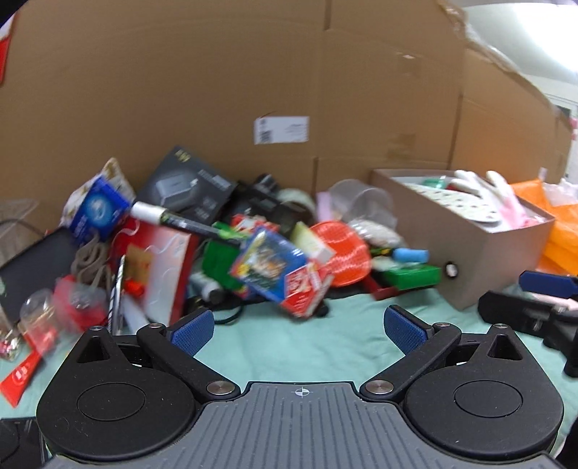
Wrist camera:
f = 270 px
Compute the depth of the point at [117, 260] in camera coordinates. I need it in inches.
10.1 inches

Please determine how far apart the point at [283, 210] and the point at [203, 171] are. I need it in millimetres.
116 millimetres

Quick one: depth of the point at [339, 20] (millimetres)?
318 millimetres

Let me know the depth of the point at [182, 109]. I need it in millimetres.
330 millimetres

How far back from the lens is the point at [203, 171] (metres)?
0.330 metres

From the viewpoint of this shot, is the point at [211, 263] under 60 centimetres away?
Yes

